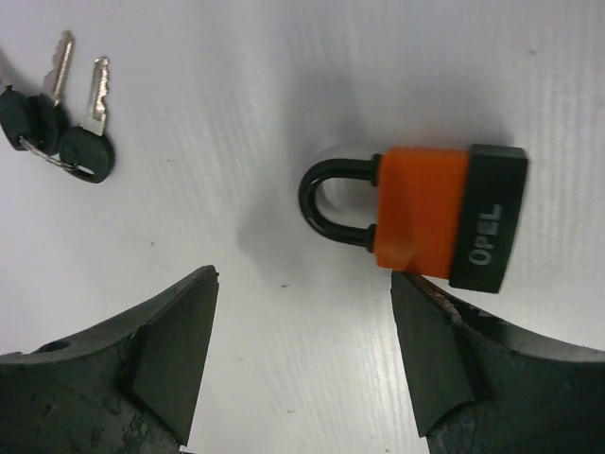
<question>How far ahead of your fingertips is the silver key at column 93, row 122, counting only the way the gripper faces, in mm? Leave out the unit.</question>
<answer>51</answer>
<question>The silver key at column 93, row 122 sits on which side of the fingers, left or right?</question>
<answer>left</answer>
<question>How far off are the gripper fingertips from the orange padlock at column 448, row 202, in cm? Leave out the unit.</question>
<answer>6.5</answer>
